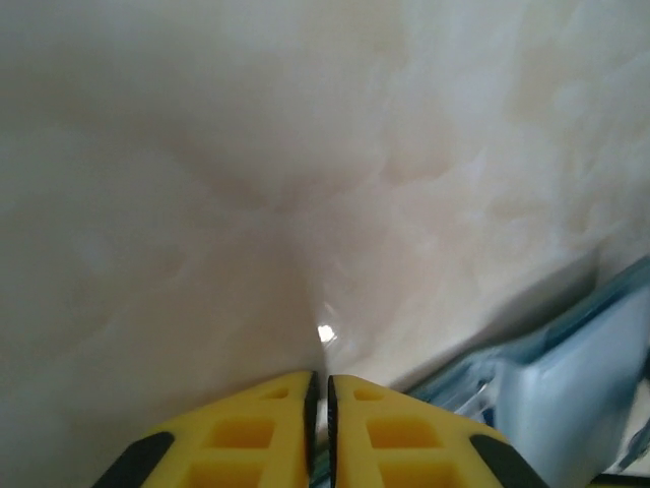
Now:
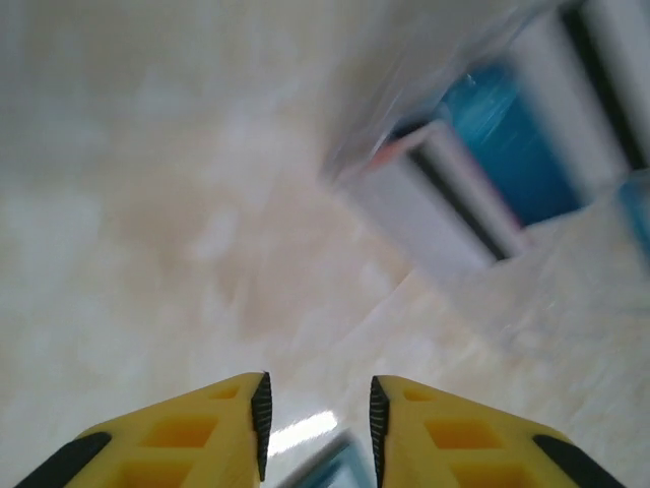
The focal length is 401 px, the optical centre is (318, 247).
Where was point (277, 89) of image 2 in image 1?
out of view
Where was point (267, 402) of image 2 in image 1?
on the gripper
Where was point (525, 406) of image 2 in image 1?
out of view
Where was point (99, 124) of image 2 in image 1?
out of view
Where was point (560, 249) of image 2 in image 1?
out of view
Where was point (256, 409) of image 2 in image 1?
on the gripper
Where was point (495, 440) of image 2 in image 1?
on the gripper
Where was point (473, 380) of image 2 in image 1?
out of view
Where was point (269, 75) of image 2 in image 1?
out of view
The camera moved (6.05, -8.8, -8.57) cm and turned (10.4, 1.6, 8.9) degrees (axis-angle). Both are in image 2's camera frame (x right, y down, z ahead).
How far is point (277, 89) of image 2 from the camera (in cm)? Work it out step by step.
Same point in image 1: out of view, so can't triangulate
Depth ≈ 17.5 cm
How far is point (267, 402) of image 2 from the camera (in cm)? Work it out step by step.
Same point in image 1: it moves with the camera, so can't triangulate
Depth ≈ 9.0 cm
